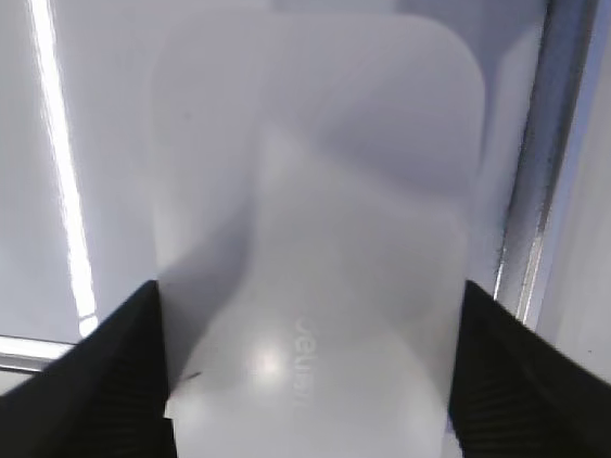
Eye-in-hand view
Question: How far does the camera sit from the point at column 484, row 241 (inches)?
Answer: around 7.9 inches

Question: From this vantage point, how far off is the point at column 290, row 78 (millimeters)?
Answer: around 92 millimeters

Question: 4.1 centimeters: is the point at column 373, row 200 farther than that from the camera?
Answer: yes

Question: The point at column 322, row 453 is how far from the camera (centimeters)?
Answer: around 12.2 centimeters

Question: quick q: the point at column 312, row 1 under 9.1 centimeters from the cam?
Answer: no

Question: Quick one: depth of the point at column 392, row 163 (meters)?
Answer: around 0.096 meters

